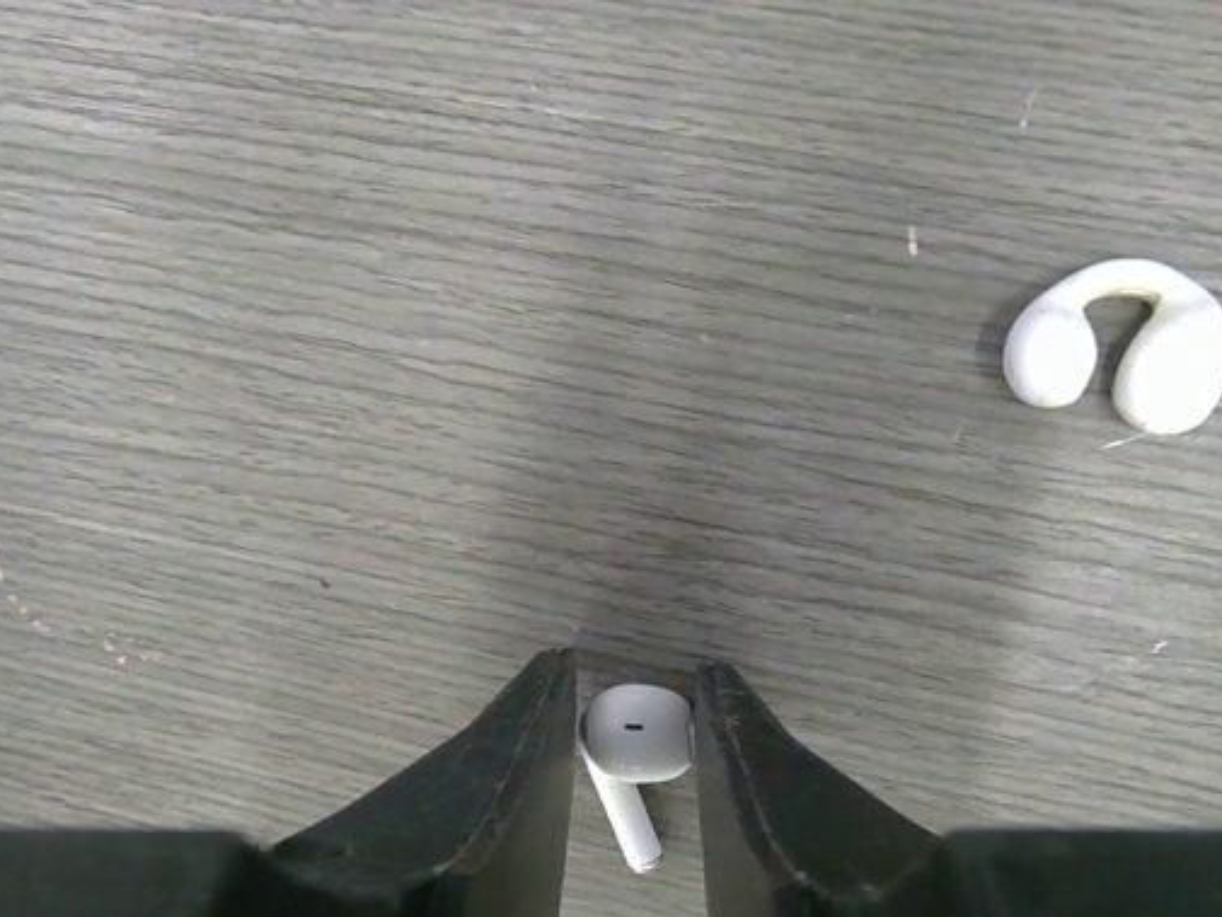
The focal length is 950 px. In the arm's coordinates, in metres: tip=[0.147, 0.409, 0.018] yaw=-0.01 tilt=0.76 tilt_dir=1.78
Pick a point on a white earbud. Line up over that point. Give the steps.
White earbud: at (1174, 368)
Where the gripper would land: (632, 693)
Gap right in the image ≈ 0.073 m
Gap up in the image ≈ 0.049 m
Image right, in the arm's axes = (cos(yaw), sin(yaw)) = (cos(-0.01), sin(-0.01)) = (1.000, -0.010)
Image up, in the arm's axes = (-sin(yaw), cos(yaw)) = (0.010, 1.000)
Move = gap right × image right + gap up × image up = 0.073 × (1.000, -0.010) + 0.049 × (0.010, 1.000) = (0.073, 0.048) m
Target = tip + move = (0.147, 0.409) + (0.073, 0.048) = (0.220, 0.457) m
Length of the move = √(0.073² + 0.048²) = 0.087 m
Lined up to begin with (within 0.02 m)? 0.087 ≥ 0.02, so no
